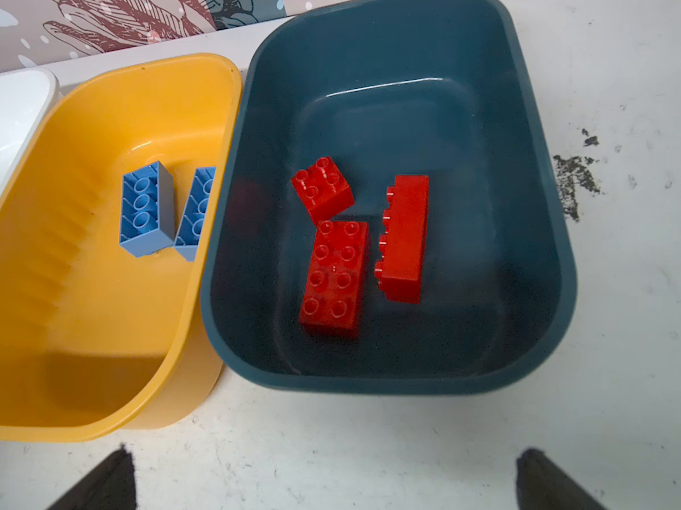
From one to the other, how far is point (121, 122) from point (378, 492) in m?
0.320

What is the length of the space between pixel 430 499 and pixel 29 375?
0.848 feet

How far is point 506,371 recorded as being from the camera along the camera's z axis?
0.142 metres

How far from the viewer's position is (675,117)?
0.249 metres

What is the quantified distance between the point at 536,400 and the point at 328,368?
4.20 inches

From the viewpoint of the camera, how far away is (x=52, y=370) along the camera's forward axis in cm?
25.4

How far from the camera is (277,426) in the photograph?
214mm

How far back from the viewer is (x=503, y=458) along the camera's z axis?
187 millimetres

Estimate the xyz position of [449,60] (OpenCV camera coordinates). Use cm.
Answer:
(7.9, -13.3, 27.9)

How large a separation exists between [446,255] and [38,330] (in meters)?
0.280

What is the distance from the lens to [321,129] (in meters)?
0.301

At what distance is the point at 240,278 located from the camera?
8.27 inches

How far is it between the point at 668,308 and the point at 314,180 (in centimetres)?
20.6

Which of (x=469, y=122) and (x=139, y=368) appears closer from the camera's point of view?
(x=139, y=368)

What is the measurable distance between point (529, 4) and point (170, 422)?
395mm

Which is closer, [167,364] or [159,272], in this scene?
[167,364]

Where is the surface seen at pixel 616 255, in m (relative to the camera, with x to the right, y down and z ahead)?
(0.153, 0.000, 0.219)

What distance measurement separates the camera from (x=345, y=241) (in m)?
0.233

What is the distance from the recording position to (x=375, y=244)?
24.7 centimetres

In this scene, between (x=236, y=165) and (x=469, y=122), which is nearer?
(x=236, y=165)

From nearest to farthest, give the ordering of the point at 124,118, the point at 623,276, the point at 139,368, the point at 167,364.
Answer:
1. the point at 167,364
2. the point at 623,276
3. the point at 139,368
4. the point at 124,118

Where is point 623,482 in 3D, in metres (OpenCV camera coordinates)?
(0.124, 0.094, 0.175)

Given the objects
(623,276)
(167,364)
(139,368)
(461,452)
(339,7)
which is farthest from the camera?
(339,7)
